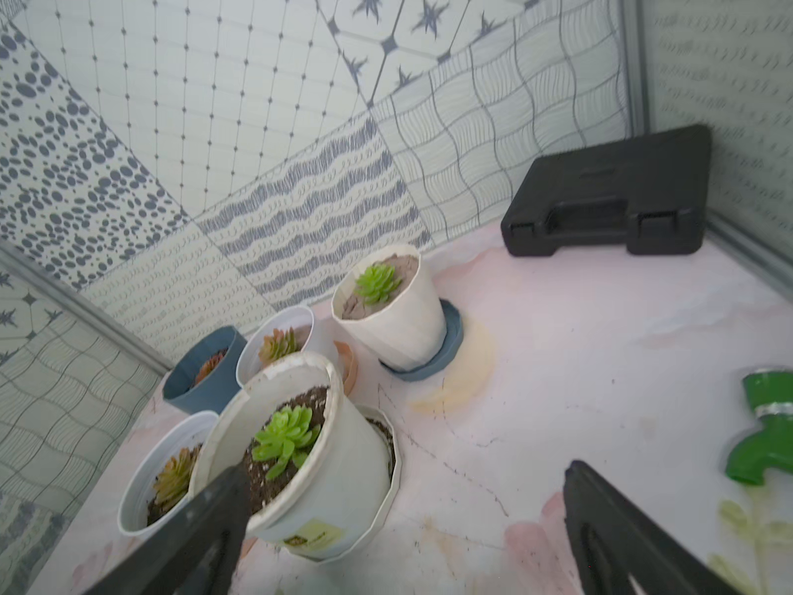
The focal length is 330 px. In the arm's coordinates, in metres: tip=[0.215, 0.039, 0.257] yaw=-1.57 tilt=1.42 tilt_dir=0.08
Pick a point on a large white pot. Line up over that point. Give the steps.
Large white pot: pixel (403, 333)
Going straight down, the gripper lands: below the picture
Error right in the picture ≈ -0.084 m
Error up in the picture ≈ 0.253 m
Picture right, in the arm's axes = (cos(yaw), sin(yaw)) = (cos(-1.57), sin(-1.57)) = (0.001, -1.000)
Picture up, in the arm's axes = (-sin(yaw), cos(yaw)) = (1.000, 0.001)
Move = error right × picture right + error up × picture up = -0.084 × (0.001, -1.000) + 0.253 × (1.000, 0.001) = (0.253, 0.084) m
Goal = tip + move = (0.215, 0.039) + (0.253, 0.084) = (0.468, 0.123) m
Distance to move = √(0.253² + 0.084²) = 0.267 m
Already lined up (within 0.02 m)? 0.267 ≥ 0.02, so no
